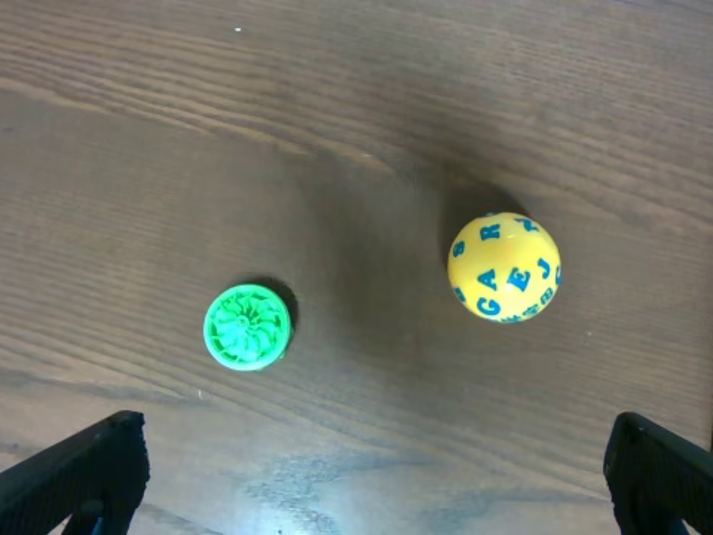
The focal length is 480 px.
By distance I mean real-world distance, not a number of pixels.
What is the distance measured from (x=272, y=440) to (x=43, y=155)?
0.851 feet

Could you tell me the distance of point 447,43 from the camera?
36.8cm

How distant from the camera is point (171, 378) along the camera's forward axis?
1.009 feet

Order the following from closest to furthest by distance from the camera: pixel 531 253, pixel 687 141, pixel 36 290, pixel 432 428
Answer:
pixel 531 253, pixel 432 428, pixel 36 290, pixel 687 141

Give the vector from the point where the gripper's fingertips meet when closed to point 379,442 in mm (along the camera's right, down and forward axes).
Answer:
(13, 73, 201)

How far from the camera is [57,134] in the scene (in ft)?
1.158

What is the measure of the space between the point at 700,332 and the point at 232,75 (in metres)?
0.374

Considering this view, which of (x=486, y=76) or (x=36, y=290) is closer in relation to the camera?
(x=36, y=290)

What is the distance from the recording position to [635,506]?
0.084m

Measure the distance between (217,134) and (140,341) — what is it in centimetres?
15.3

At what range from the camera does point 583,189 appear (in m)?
0.336

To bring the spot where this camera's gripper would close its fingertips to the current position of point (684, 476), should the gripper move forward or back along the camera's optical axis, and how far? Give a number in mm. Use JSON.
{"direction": "back", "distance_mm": 25}

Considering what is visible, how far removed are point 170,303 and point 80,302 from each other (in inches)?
2.33

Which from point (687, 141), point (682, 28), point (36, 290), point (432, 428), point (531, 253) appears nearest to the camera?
point (531, 253)

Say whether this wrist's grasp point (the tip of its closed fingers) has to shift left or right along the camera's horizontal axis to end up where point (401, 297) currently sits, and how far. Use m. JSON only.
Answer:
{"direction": "right", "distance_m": 0.028}

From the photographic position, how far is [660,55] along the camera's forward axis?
0.362 metres

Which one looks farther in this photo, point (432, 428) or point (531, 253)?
point (432, 428)

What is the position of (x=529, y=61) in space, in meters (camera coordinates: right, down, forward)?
(0.132, -0.157, 0.363)

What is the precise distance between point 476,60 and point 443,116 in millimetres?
56

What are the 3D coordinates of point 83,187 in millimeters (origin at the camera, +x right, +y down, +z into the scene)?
(-191, -56, 342)

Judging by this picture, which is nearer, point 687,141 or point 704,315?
point 704,315

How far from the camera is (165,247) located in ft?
1.082

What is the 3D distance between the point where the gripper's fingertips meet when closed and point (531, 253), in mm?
193

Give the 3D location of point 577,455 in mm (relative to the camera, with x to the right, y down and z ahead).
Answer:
(136, 116, 292)

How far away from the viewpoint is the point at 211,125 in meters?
0.353

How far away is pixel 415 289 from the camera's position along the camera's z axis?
320 millimetres

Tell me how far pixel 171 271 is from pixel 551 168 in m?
0.273
